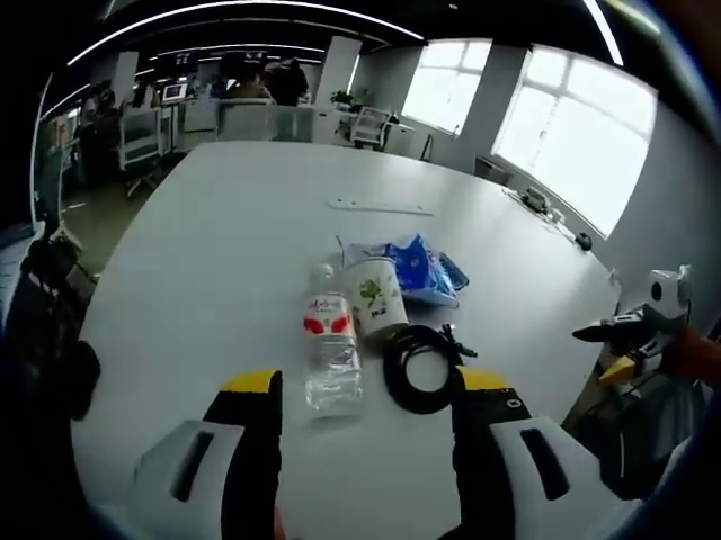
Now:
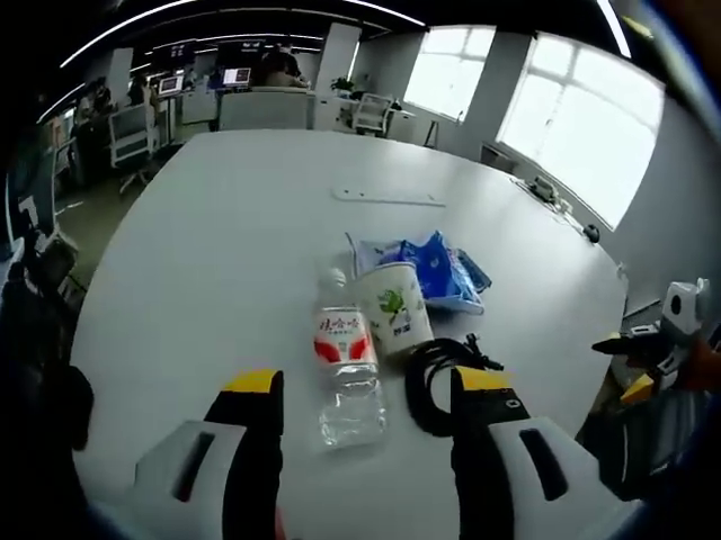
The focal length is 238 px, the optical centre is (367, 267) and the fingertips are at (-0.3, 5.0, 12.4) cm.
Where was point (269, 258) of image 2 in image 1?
[267, 255]
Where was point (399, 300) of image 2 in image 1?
[377, 288]
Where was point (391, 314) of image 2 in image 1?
[369, 299]
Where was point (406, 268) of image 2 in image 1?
[385, 262]
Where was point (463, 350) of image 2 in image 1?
[439, 338]
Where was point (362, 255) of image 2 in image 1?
[349, 256]
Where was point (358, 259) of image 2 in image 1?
[346, 258]
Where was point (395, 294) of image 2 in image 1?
[374, 283]
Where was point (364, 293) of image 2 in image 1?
[348, 282]
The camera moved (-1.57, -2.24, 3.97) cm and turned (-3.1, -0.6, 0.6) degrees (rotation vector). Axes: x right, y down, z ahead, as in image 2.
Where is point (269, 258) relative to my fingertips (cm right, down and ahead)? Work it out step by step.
Match in image 1: (267, 255)
Lens distortion: small
Corrected for the turn = (267, 255) rotated by (3.1, 0.6, -0.6) degrees = (269, 243)
Parallax in y = 243 - 258 = -15 px
Pixels from centre = 243 - 267 = -24 px
Depth = (focal length × move down - pixels from centre × move ahead) / parallax = (238 × (-2.24) - (-24) × 3.97) / (-15) = (-533.12 - (-95.28)) / (-15) = -437.84 / (-15) = 29.2 cm
Right of the camera ≈ -12.7 cm
Down from the camera ≈ -1.3 cm
Offset = (right, down, depth) - fingertips = (-12.7, -1.3, 29.2) - (-0.3, 5.0, 12.4) = (-12.4, -6.3, 16.8) cm
If I closed now, would that point be between the fingertips? no
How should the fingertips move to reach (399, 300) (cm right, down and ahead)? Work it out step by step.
Match in image 1: (377, 288)
Lens distortion: small
Corrected for the turn = (377, 288) rotated by (3.1, 0.6, -0.6) degrees = (380, 275)
Parallax in y = 275 - 300 = -25 px
Pixels from centre = 275 - 267 = 8 px
Depth = (focal length × move down - pixels from centre × move ahead) / parallax = (238 × (-2.24) - 8 × 3.97) / (-25) = (-533.12 - 31.76) / (-25) = -564.88 / (-25) = 22.6 cm
Right of the camera = (x - centre x) × depth / focal length = (399 - 367) × 22.6 / 238 = 3.0 cm
Down from the camera = (y - centre y) × depth / focal length = (300 - 267) × 22.6 / 238 = 3.1 cm
Offset = (right, down, depth) - fingertips = (3.0, 3.1, 22.6) - (-0.3, 5.0, 12.4) = (3.3, -1.9, 10.2) cm
If I closed now, would that point be between the fingertips? no
